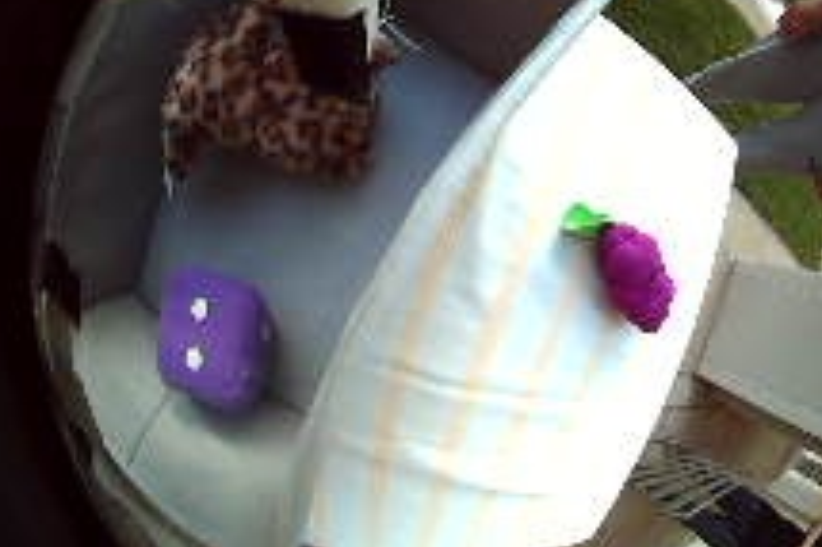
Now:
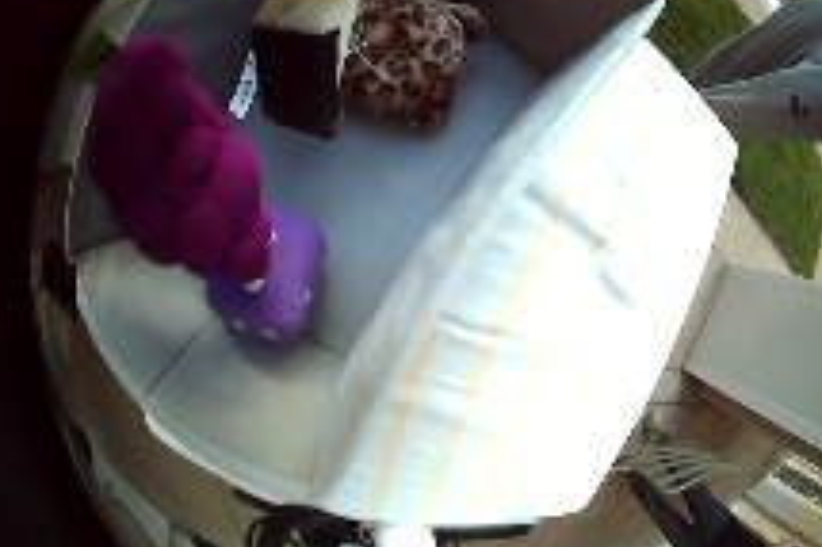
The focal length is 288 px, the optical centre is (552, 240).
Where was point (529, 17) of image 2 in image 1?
[464, 18]
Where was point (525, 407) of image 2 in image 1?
[511, 454]
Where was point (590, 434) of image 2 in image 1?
[588, 471]
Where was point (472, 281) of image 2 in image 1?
[433, 331]
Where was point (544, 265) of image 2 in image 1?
[516, 306]
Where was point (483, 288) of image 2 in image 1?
[447, 338]
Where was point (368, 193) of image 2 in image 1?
[305, 245]
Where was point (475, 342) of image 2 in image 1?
[446, 395]
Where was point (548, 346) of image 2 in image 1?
[530, 391]
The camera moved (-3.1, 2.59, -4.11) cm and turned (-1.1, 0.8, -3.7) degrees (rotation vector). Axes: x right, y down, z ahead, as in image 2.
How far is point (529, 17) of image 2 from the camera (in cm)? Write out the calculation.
In image 1: (464, 18)
Lens distortion: too large to triangulate
Estimated depth ≈ 18.8 cm
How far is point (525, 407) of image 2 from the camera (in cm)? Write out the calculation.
In image 1: (511, 454)
Lens distortion: too large to triangulate
Estimated depth ≈ 30.9 cm
